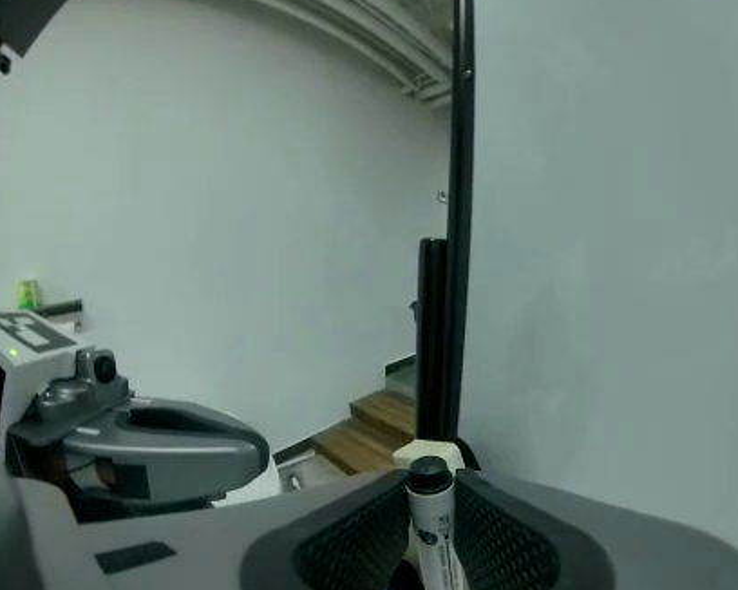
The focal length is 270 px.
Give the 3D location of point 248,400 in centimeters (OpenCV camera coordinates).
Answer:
(-68.9, 56.5, 144.3)

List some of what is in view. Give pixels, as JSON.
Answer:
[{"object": "whiteboard", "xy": [722, 232]}, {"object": "marker", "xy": [436, 569]}]

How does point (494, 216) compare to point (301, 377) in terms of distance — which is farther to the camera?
point (301, 377)

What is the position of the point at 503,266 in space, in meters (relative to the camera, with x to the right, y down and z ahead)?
(0.074, -0.017, 0.140)

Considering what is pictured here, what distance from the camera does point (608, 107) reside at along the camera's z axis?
0.270 feet

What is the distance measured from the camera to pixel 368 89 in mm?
1819

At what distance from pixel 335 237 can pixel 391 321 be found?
30.55 inches

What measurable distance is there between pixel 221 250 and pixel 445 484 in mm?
1508

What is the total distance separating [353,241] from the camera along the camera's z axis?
186.3 centimetres

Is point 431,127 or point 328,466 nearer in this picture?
point 328,466

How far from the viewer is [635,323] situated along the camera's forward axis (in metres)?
0.077

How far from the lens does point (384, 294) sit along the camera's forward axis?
2065 millimetres

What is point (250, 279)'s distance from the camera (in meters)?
1.452

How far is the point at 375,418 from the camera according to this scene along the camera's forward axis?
1.690 m

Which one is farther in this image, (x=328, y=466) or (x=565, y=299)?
(x=328, y=466)

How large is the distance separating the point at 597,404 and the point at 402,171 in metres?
2.268

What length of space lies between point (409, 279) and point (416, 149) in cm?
111.1

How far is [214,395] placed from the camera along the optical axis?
1324 mm
